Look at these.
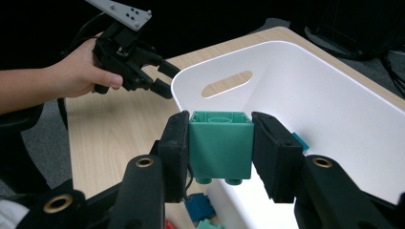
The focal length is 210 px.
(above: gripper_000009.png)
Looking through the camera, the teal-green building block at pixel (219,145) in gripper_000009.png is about 0.096 m away.
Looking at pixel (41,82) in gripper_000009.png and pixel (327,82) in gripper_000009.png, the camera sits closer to pixel (327,82) in gripper_000009.png.
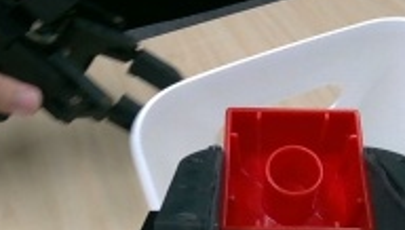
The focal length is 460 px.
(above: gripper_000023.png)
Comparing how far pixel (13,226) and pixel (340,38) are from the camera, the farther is pixel (13,226).
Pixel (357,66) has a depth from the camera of 0.267 m.
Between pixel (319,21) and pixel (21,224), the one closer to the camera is pixel (21,224).
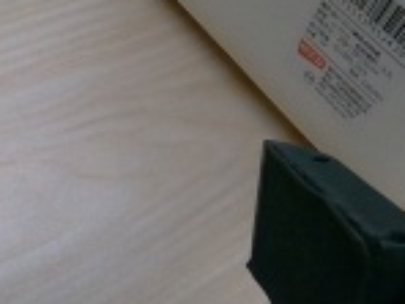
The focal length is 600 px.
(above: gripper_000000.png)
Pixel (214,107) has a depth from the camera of 0.201 m.
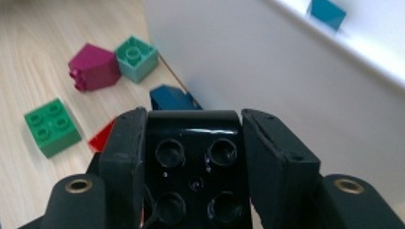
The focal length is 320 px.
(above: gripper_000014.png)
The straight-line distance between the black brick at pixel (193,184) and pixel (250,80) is 0.089 m.
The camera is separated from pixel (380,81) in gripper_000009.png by 1.369 m.
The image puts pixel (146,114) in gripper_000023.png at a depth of 0.216 m.
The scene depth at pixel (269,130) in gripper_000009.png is 0.084 m.
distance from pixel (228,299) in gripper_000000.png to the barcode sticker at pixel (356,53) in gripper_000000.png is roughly 0.071 m
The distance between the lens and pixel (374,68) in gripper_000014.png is 0.105 m.
